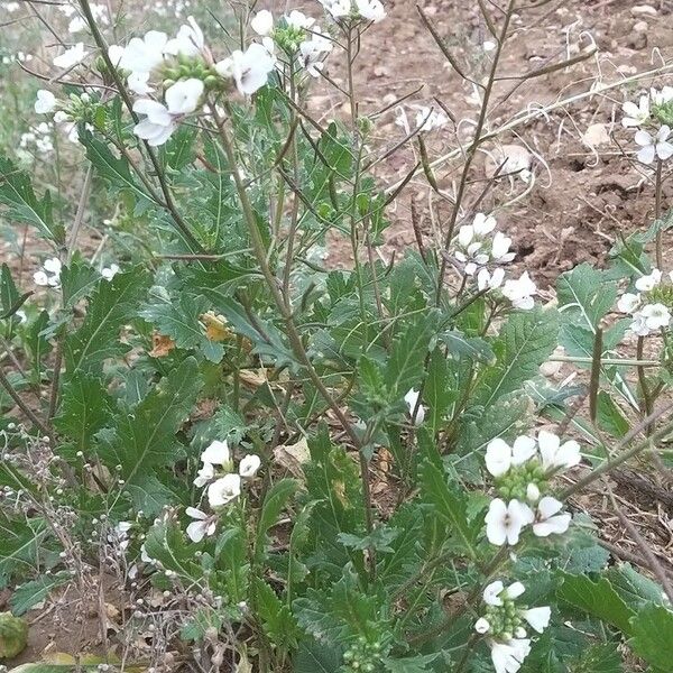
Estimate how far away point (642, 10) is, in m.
1.09
